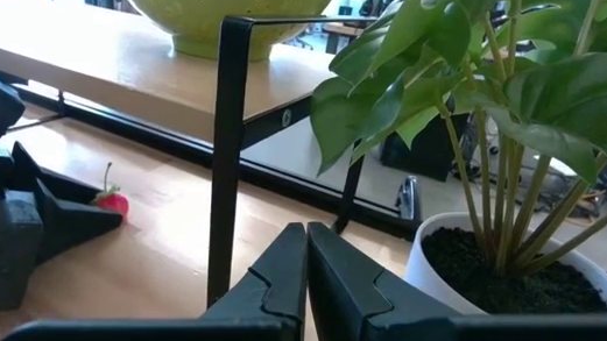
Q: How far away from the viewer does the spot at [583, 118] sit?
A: around 0.129 meters
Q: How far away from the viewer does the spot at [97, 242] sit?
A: around 0.276 meters
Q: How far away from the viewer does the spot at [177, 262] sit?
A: around 0.270 meters
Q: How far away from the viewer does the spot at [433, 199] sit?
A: around 2.529 meters
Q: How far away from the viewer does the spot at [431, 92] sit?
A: around 0.185 meters
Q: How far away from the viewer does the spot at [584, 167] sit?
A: around 0.106 meters
